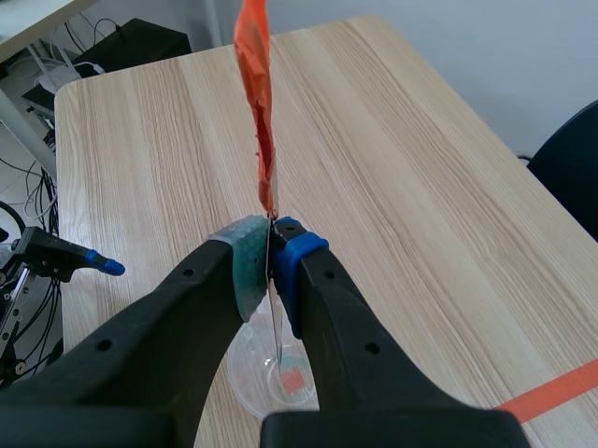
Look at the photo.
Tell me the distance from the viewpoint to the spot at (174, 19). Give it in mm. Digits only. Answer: 1049
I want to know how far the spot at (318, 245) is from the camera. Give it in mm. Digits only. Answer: 103
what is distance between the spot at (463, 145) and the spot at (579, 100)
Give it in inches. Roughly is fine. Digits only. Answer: 14
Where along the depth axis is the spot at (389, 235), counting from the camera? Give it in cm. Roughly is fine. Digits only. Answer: 44
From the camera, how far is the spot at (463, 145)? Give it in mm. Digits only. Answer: 514
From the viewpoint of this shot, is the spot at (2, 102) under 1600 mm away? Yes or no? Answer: Yes
